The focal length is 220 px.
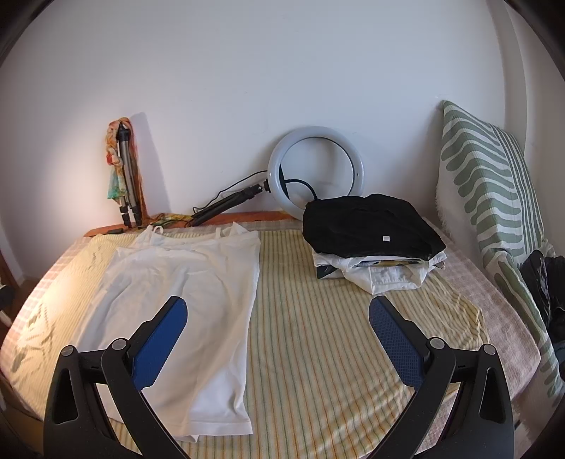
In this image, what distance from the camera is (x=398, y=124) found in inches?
20.58

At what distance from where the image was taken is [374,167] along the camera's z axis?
59.2cm

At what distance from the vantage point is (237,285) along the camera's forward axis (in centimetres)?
35.6

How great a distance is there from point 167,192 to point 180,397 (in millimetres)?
556

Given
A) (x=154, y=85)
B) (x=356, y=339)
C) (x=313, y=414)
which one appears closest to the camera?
(x=313, y=414)

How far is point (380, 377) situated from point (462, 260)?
39.3 centimetres

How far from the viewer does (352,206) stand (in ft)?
1.433

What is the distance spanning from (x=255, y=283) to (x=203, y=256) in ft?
0.465

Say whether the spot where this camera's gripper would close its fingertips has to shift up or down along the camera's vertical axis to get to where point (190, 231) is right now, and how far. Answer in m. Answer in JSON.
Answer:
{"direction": "up", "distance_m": 0.041}

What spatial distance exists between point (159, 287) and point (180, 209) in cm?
32.7

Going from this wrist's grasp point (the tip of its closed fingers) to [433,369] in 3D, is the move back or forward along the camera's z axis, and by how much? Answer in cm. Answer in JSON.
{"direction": "back", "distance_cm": 8.2}

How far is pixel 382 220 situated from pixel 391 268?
3.71 inches

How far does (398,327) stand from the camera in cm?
7.3

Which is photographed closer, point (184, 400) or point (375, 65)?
point (184, 400)

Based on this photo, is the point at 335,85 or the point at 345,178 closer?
the point at 335,85

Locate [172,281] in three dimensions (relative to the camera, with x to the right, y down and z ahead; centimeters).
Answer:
(-19.8, 9.0, 36.5)

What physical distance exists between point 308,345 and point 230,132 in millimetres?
517

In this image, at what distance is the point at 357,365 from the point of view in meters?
0.230

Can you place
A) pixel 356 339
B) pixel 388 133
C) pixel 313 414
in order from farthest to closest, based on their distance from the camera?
1. pixel 388 133
2. pixel 356 339
3. pixel 313 414

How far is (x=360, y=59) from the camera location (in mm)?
423

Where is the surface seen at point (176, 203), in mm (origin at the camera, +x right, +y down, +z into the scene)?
(-311, -90, 606)

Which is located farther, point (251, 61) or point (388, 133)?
point (388, 133)

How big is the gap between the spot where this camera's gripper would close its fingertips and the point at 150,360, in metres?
0.085

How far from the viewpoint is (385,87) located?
18.31 inches

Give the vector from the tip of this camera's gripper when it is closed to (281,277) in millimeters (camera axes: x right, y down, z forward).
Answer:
(5, 44, 255)

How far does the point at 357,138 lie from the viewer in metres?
0.547

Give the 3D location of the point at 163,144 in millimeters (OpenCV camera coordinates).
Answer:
(-325, -249, 513)
